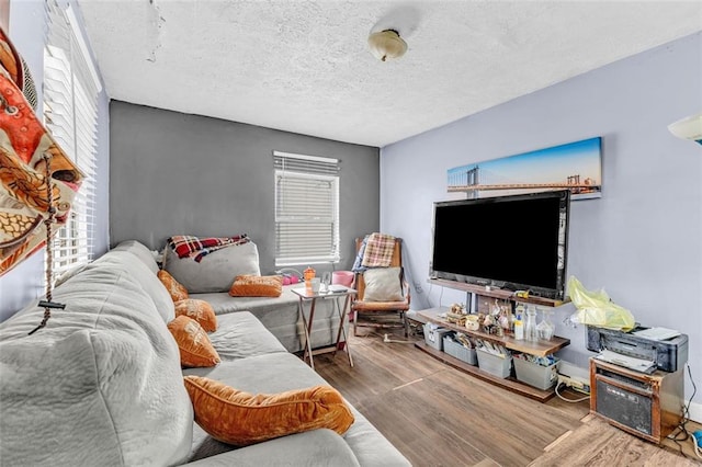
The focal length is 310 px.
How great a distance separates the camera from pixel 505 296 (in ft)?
8.61

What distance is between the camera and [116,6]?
175 cm

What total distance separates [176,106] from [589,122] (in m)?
3.75

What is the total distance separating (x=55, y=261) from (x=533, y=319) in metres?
3.14

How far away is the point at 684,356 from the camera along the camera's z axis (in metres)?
1.92

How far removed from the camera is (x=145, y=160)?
320 centimetres

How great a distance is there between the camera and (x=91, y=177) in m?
2.15

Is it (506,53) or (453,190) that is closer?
(506,53)

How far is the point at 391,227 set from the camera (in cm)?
453

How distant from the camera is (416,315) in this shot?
3760mm

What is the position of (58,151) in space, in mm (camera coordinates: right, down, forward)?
(-608, -170, 651)

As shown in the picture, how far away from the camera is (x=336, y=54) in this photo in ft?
7.23

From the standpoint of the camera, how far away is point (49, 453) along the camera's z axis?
0.51 metres

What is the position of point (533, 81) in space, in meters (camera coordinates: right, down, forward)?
(1.53, -1.27, 2.62)

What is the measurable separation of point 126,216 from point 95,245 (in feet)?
2.60

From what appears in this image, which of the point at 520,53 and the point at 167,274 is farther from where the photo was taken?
the point at 167,274

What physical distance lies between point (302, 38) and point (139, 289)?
69.1 inches

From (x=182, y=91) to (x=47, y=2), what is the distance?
1.58 m

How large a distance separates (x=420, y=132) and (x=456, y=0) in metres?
2.30

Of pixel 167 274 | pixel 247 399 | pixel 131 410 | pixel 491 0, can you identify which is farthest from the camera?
pixel 167 274

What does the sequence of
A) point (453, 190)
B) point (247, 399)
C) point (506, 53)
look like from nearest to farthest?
point (247, 399) → point (506, 53) → point (453, 190)

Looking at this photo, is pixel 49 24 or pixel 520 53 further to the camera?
pixel 520 53

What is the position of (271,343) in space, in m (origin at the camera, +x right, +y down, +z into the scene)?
(-0.50, 0.69, 1.96)
